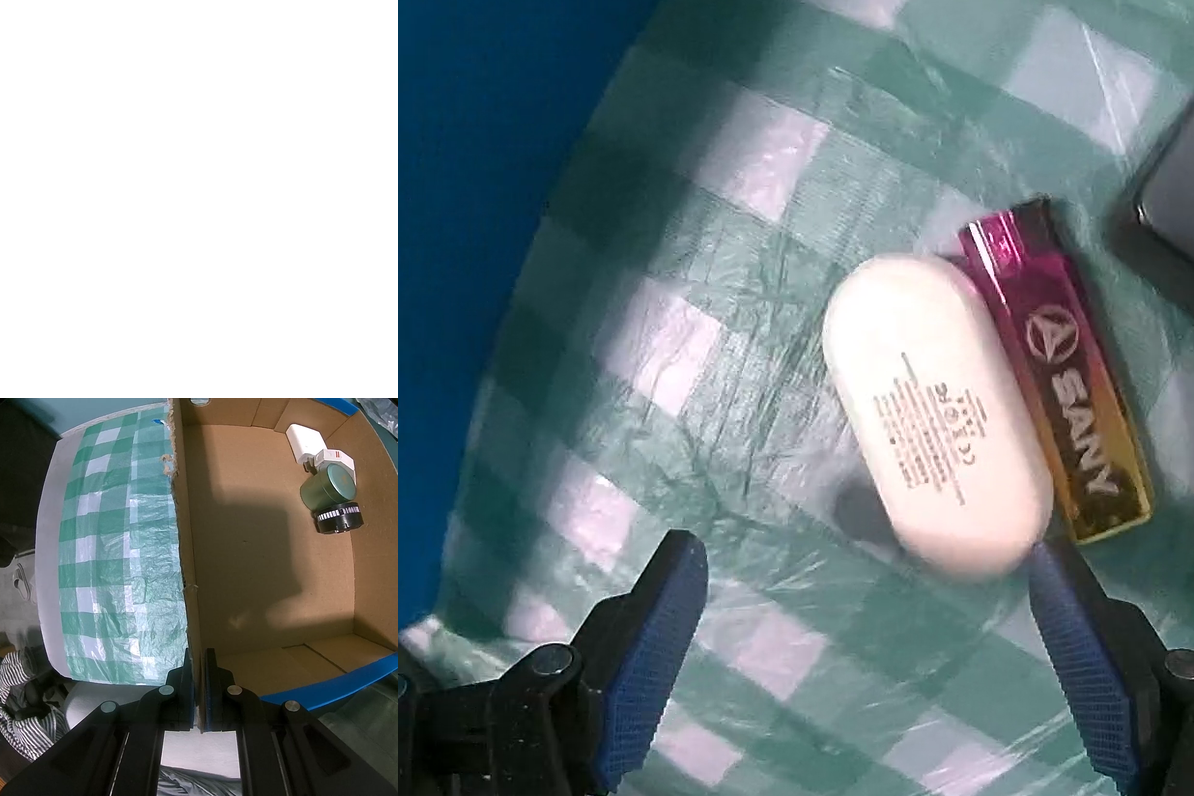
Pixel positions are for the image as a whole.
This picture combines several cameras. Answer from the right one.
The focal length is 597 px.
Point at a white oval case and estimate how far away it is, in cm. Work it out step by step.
Position in the image: (937, 425)
Endpoints: (874, 259), (999, 572)
Span in the image = √((999 - 874)² + (572 - 259)²) = 337 px
Actual span ≈ 7.2 cm
Distance = focal length · actual span / span in the image = 597 · 7.2 / 337 = 12.8 cm
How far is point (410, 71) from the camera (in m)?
0.089
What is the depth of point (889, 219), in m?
0.143
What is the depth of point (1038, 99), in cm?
13.2
